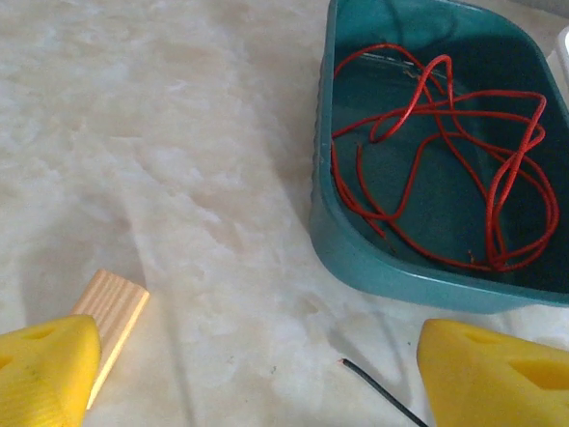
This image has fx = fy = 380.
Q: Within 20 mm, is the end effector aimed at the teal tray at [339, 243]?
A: no
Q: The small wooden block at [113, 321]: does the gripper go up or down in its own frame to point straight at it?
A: down
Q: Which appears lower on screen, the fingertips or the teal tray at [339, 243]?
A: the fingertips
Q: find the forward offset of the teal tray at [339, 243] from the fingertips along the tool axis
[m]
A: 0.090
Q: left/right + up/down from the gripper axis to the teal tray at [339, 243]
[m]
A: 0.040 right, 0.031 down
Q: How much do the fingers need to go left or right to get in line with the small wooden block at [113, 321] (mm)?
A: 72 left
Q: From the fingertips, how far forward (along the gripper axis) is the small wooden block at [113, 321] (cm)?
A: 7.3
